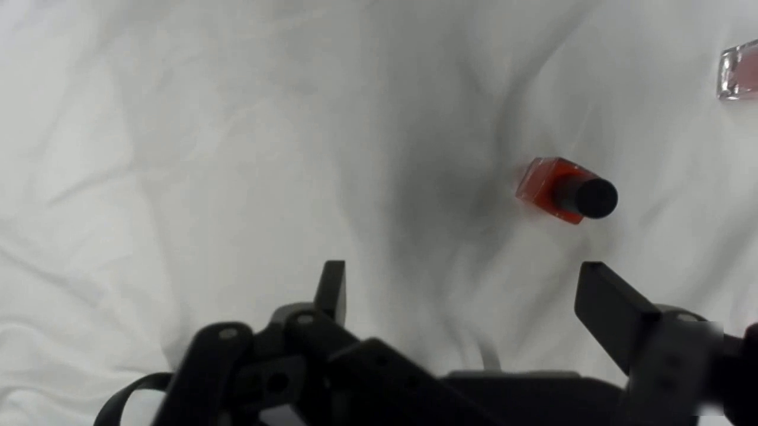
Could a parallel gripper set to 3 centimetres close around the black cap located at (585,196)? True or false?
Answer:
true
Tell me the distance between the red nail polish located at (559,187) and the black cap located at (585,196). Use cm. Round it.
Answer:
approx 3 centimetres
